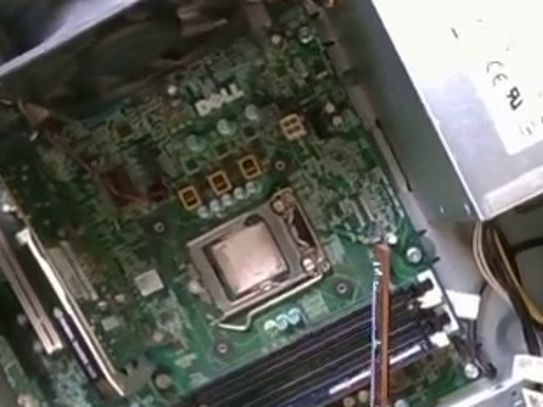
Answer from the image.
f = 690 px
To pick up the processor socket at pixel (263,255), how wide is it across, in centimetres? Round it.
~7 cm.

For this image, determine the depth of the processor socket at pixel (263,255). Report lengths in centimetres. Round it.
~38 cm.

